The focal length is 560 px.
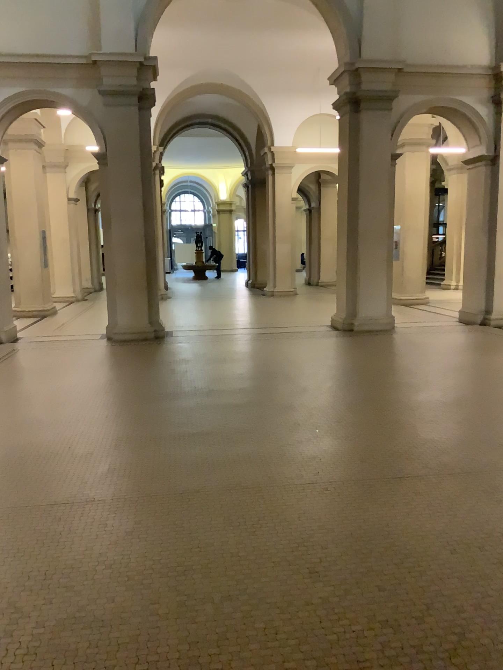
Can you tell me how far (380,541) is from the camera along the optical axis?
9.55 ft

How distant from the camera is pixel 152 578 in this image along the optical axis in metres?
2.61

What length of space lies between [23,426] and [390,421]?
3.13 meters

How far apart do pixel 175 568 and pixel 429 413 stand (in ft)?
9.65

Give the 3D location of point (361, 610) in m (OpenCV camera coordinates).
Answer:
(0.48, 1.21, 2.38)

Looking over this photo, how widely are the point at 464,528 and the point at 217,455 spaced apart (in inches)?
70.7

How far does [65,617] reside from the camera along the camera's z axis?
7.68 feet

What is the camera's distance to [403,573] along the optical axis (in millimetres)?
2625

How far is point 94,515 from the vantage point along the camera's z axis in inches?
127

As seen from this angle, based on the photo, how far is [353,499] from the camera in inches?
134

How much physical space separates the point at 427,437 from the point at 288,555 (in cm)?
200

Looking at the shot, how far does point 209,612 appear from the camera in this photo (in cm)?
237

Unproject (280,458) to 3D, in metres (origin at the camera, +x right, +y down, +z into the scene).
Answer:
(0.22, 0.96, 4.07)

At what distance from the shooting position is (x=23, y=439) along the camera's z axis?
14.6ft

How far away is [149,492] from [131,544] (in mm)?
633

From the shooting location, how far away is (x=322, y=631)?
226 centimetres

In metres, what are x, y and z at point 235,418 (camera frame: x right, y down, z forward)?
(-0.13, 0.80, 4.88)
